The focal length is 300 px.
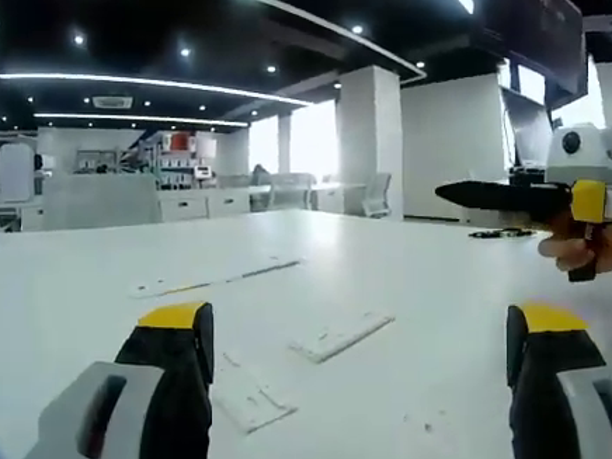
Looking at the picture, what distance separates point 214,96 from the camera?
5078 millimetres

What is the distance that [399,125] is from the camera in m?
4.580

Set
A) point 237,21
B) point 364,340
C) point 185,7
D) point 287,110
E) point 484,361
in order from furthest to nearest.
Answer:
point 287,110 → point 237,21 → point 185,7 → point 364,340 → point 484,361

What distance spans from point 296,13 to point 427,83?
10.426 ft

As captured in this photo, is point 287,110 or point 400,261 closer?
point 400,261

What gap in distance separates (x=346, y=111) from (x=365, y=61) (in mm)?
937

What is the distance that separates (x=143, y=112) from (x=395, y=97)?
16.155 ft

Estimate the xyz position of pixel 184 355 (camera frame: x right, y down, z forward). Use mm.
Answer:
(-38, 39, 80)

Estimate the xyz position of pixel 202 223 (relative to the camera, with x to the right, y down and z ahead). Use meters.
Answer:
(-0.341, -0.010, 0.941)

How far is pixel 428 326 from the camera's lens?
0.262m

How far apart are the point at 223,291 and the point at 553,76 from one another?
1.110m

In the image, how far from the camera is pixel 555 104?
1153mm

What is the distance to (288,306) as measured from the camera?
33.5 centimetres

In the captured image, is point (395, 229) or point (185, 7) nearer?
point (395, 229)

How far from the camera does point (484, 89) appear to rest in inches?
149.97

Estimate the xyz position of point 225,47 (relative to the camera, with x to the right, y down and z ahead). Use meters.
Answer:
(-1.249, -2.480, 3.509)

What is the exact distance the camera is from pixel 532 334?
0.235ft

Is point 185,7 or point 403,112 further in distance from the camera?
point 403,112

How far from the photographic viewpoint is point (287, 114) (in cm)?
571.0

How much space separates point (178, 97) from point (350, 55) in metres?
3.395

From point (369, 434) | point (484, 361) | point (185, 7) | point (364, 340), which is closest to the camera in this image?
point (369, 434)

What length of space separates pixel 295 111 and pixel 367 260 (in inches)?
225.34

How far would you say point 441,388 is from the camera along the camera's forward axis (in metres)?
0.172
